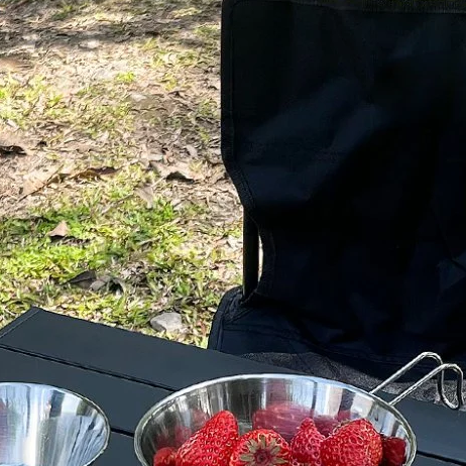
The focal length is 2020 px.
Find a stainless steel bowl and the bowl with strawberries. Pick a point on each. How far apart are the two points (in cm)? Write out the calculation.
Stainless steel bowl: pixel (244, 409), depth: about 109.0 cm
Bowl with strawberries: pixel (276, 461), depth: about 99.1 cm
Gap across the image: about 3.2 cm
Depth gap = 109.0 - 99.1 = 9.9 cm
Total distance = sqrt(gap across the image^2 + depth gap^2) = sqrt(3.2^2 + 9.9^2) = 10.4 cm
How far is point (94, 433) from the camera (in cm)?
107.9
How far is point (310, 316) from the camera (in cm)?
148.1
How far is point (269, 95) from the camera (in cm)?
141.5
